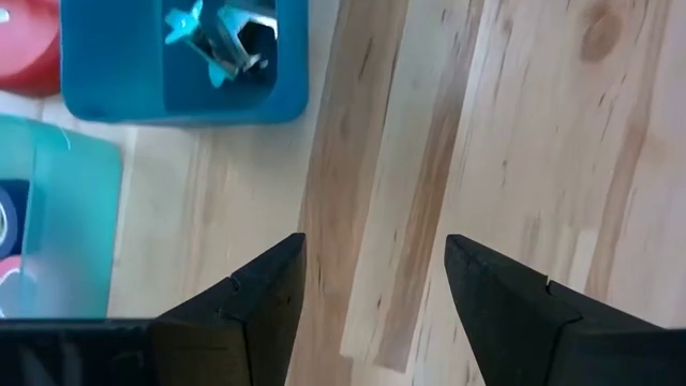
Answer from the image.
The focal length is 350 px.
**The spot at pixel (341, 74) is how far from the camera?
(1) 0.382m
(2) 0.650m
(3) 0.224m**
3

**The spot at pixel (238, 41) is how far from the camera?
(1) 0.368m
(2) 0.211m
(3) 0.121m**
2

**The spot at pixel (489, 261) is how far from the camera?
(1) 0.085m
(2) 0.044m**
1

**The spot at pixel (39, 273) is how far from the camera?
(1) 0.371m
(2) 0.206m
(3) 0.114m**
2

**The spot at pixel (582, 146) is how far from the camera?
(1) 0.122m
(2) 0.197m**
2

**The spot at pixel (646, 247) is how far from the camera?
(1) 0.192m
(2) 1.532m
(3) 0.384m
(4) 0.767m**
1

